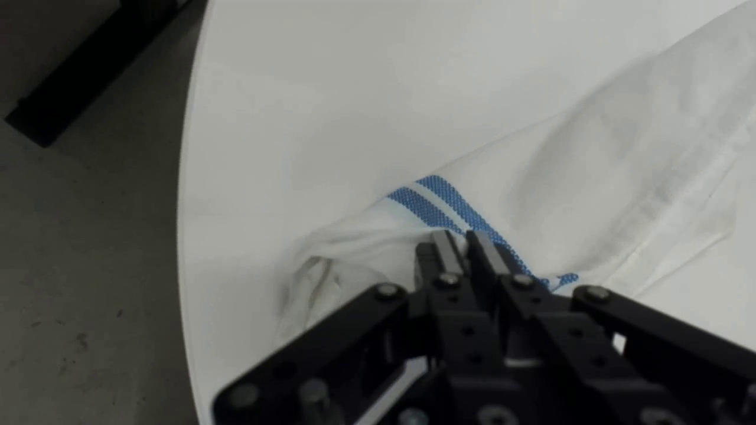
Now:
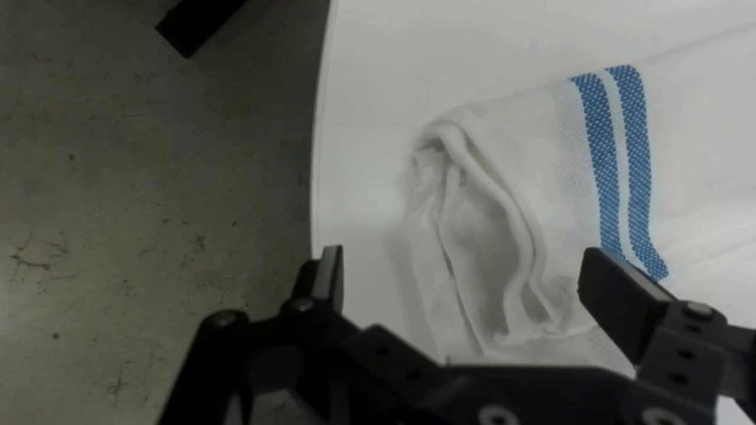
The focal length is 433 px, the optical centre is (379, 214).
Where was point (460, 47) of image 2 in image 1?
[305, 180]
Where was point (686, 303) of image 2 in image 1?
on the gripper
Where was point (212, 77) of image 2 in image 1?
[77, 163]
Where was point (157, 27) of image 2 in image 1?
[7, 119]
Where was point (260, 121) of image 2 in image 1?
[138, 202]
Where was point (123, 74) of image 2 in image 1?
out of view
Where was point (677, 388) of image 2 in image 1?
on the gripper
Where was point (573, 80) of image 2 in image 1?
[391, 197]
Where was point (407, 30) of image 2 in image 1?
[258, 173]
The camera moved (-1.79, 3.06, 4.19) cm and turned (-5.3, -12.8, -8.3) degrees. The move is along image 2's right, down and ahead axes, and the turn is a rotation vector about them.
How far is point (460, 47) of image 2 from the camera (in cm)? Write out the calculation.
Match in image 1: (305, 180)
Lens distortion: small
With the camera's turn undone = (305, 180) rotated by (5.3, 12.8, 8.3) degrees = (410, 137)
Parallax in y = 137 - 47 = 90 px
Pixels from centre = 137 - 214 = -77 px
Depth = (focal length * move down - pixels from centre * move ahead) / parallax = (433 * 3.06 - (-77) * 4.19) / 90 = (1324.98 - (-322.63)) / 90 = 1647.61 / 90 = 18.3 cm
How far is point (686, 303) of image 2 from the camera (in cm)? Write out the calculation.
Match in image 1: it moves with the camera, so can't triangulate
Depth ~ 11.7 cm
